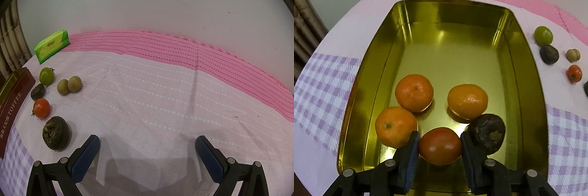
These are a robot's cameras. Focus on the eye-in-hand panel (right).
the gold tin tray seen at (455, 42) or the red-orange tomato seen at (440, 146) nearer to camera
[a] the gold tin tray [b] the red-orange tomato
b
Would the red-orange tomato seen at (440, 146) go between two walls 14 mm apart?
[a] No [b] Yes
a
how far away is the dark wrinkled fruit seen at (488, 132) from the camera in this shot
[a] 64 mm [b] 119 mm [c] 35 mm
b
